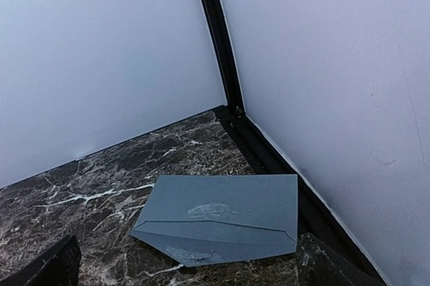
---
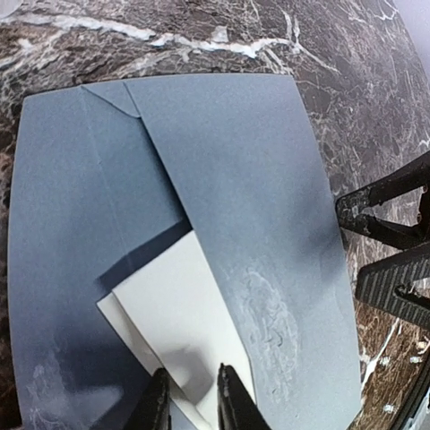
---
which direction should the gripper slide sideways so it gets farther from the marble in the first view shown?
right
